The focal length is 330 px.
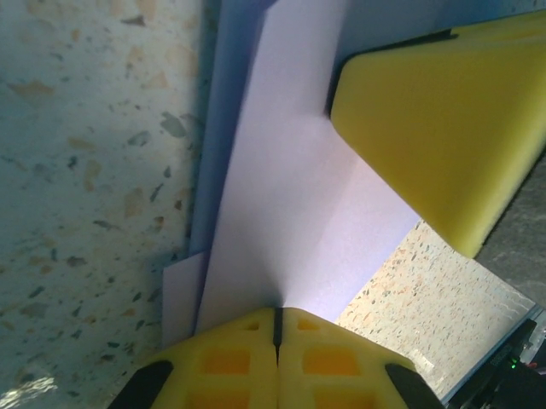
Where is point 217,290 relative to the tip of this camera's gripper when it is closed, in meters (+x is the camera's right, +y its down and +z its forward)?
(-0.014, -0.015, -0.019)

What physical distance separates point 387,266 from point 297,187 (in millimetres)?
67

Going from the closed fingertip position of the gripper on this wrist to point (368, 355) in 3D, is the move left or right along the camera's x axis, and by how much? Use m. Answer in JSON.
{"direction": "right", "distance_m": 0.017}

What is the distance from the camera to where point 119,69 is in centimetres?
4.8

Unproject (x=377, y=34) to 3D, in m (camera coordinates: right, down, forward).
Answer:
(0.023, -0.037, 0.073)

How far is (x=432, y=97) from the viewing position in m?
0.05

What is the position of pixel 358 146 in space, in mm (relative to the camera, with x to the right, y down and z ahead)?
(17, -12, 68)

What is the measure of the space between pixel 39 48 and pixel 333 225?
0.07m

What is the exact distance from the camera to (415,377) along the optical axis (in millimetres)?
58

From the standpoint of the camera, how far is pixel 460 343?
0.822 feet

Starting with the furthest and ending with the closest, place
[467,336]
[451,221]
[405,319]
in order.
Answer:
[467,336] → [405,319] → [451,221]

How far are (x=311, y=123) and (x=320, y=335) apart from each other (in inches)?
1.83

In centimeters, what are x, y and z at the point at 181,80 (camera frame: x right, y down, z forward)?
(-1.5, -2.0, 5.4)

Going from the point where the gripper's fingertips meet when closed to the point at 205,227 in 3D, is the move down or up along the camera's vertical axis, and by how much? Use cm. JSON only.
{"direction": "up", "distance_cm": 2.9}

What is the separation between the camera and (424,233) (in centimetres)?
13.3

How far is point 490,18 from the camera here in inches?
3.88

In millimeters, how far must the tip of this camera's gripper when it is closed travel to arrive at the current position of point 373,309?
56

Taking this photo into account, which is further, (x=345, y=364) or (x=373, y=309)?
(x=373, y=309)

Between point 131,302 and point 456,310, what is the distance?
20.9 centimetres

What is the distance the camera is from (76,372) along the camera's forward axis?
63 millimetres

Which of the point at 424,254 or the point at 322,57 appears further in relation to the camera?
the point at 424,254

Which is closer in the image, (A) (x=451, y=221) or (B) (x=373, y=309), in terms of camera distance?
(A) (x=451, y=221)

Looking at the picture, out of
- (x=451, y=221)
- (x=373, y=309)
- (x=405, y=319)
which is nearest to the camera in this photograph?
(x=451, y=221)

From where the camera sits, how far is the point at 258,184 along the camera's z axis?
0.07 m

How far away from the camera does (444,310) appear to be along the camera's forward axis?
0.19 m

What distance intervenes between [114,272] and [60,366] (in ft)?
0.07
